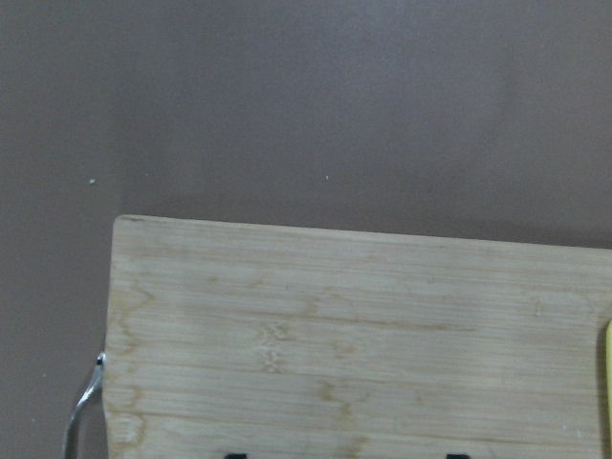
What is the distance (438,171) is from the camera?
0.210m

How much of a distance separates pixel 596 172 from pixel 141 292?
21.9cm

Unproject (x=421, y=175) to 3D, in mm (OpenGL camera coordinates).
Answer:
(54, 25, -210)

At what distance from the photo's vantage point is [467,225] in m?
0.210

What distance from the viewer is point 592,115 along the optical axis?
21.0cm

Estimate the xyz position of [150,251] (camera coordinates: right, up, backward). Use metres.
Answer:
(-0.070, -0.010, -0.198)

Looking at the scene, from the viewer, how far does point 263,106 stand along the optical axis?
21.1 cm

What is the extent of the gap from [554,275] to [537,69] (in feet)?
0.321

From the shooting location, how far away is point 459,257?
199mm

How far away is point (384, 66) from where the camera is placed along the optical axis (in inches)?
8.28

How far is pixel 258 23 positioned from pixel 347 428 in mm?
192

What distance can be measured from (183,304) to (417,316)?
10.5 cm

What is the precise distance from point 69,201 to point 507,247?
206 mm

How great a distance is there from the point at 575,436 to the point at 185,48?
0.835 feet

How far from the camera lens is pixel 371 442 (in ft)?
0.650

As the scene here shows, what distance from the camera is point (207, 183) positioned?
21.1cm

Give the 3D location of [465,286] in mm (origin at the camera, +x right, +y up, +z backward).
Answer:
(71, -26, -199)

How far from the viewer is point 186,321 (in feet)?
0.648
